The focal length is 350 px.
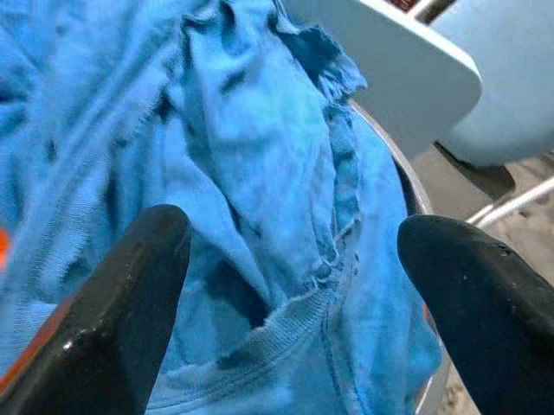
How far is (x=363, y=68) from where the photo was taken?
302 mm

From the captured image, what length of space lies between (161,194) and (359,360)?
0.095 metres

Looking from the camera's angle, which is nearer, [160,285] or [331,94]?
[160,285]

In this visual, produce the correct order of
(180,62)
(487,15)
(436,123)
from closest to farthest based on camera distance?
(180,62)
(436,123)
(487,15)

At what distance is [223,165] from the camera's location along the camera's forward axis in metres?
0.137

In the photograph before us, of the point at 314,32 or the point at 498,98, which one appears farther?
the point at 498,98

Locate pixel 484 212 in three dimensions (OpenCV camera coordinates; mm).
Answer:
(363, 6, 614)

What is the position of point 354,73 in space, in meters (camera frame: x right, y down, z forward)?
(0.055, -0.097, 0.252)

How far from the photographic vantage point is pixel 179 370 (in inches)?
4.65

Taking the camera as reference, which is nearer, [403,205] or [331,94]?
[403,205]

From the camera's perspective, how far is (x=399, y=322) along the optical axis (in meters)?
0.139

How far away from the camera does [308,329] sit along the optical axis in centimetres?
12.1

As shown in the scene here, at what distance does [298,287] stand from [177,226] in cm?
5.3

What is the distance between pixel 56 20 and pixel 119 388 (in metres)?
0.152

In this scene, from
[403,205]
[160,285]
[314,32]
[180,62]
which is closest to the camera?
[160,285]

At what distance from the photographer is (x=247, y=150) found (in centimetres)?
13.9

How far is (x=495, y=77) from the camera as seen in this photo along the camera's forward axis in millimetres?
568

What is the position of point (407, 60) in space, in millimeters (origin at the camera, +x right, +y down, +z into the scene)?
(110, -127, 298)

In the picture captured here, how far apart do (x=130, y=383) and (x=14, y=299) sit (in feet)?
0.212

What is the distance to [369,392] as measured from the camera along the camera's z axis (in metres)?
0.125

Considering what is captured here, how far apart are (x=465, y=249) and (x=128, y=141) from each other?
0.116 m

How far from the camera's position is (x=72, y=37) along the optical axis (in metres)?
0.139

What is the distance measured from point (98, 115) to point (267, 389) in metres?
0.113
